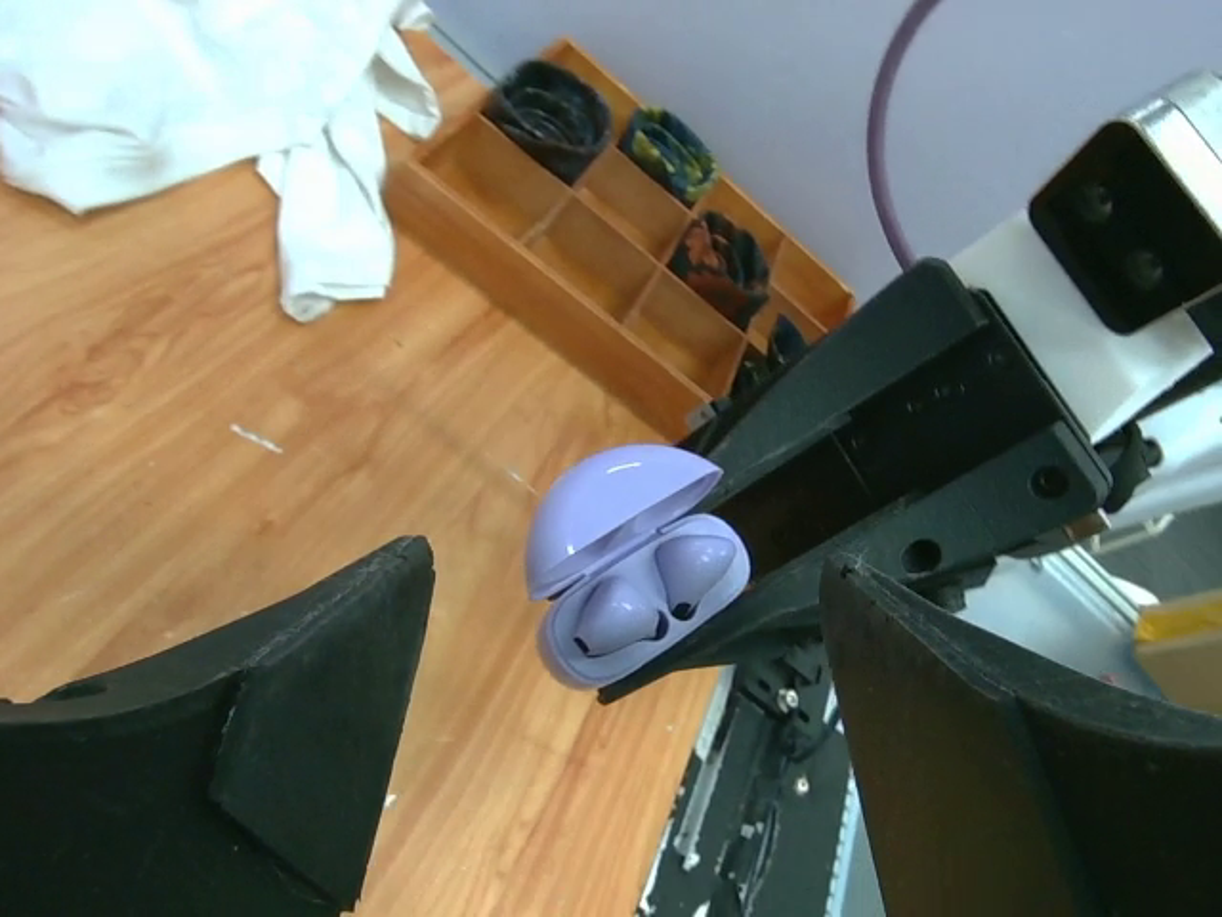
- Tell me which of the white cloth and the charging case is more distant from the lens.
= white cloth
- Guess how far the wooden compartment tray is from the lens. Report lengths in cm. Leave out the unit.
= 55.8
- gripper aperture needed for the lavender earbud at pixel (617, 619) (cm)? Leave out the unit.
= 1.5
